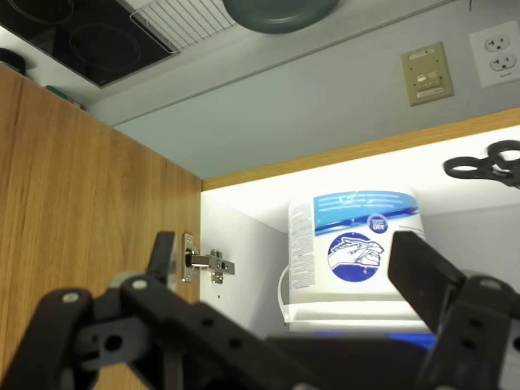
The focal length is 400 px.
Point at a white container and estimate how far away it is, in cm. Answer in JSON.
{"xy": [346, 221], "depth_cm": 46.8}
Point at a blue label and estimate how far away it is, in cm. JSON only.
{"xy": [356, 252], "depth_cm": 45.4}
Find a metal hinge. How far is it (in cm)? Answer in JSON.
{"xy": [212, 261], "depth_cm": 48.9}
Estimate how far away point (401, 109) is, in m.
0.754
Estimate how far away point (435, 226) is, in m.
0.637
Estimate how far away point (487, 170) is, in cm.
43.2
